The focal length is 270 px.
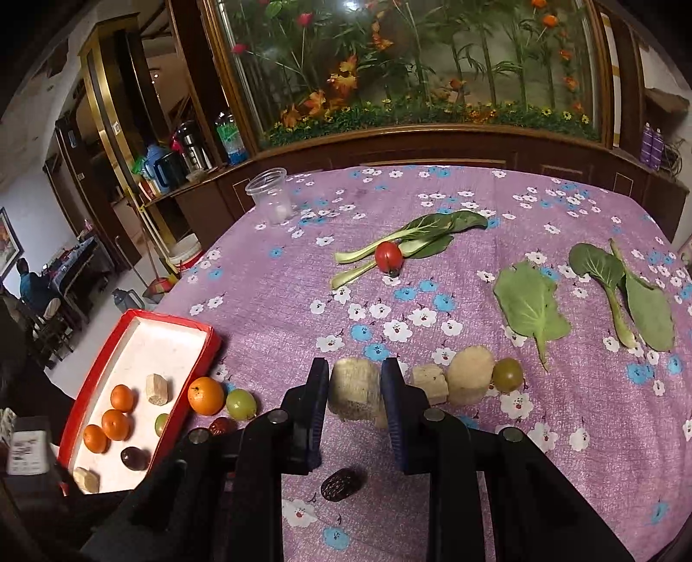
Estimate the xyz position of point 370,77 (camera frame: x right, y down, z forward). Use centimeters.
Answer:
(7.5, -97.0, 87.3)

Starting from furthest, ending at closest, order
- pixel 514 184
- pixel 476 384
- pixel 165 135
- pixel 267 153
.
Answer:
pixel 165 135 > pixel 267 153 > pixel 514 184 > pixel 476 384

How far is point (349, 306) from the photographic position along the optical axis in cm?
26.9

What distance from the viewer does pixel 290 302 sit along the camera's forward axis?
0.29 metres

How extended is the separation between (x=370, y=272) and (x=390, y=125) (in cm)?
103.7

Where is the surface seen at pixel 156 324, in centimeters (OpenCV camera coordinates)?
(-26.9, 3.7, 29.0)

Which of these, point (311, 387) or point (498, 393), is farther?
point (498, 393)

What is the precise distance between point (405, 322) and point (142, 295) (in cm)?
251.8

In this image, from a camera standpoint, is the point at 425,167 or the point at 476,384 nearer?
the point at 476,384

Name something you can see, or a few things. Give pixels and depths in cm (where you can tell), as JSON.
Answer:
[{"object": "clear plastic cup", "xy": [268, 196]}, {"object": "small tomato", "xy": [389, 256], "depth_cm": 27.8}, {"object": "pale cylindrical chunk", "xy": [354, 389], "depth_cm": 11.2}, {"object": "green grape", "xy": [506, 374], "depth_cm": 16.2}, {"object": "worktop", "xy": [268, 303], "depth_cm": 29.9}]

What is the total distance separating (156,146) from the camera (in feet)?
3.75

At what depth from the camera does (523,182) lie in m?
0.39

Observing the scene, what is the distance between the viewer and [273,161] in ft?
3.96

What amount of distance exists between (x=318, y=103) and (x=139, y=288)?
2482 millimetres

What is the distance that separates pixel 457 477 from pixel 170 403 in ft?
0.93

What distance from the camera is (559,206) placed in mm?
325

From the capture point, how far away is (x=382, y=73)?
33.36 inches

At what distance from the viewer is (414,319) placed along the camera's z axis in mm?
238
